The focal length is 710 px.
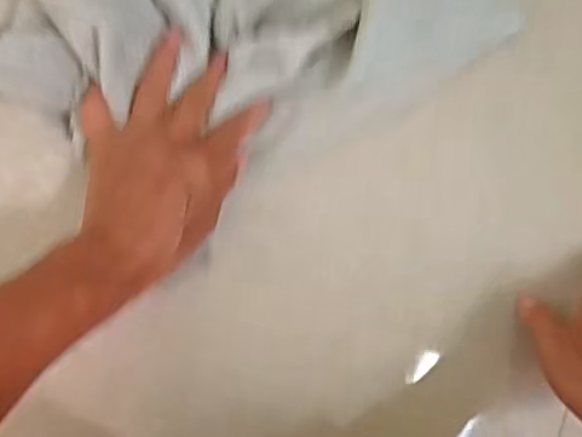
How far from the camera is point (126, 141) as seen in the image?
16.58 inches

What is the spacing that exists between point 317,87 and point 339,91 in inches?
0.57

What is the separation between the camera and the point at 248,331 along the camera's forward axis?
1.543 feet

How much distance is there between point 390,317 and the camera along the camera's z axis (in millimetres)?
491

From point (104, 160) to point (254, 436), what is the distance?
20.4 centimetres

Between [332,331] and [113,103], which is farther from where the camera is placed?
[332,331]

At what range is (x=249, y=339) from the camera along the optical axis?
0.470 metres

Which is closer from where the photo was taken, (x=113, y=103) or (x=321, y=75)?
(x=113, y=103)

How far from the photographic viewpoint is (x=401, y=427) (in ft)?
1.578

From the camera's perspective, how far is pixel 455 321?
19.89 inches

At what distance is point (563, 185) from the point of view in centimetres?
51.6

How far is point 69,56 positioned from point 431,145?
24.8 cm

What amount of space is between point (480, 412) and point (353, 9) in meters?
0.282

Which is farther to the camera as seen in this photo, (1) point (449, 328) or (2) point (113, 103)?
(1) point (449, 328)

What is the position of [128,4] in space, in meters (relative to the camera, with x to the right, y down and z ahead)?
(-0.099, -0.131, 0.425)

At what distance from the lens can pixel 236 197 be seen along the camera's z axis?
18.25 inches

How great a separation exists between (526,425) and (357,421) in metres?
0.115

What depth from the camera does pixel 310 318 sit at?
1.568ft

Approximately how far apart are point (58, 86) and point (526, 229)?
0.333m

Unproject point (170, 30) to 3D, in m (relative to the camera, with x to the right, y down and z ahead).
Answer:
(-0.078, -0.121, 0.453)

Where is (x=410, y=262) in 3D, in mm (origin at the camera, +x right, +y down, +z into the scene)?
(82, 30, 498)
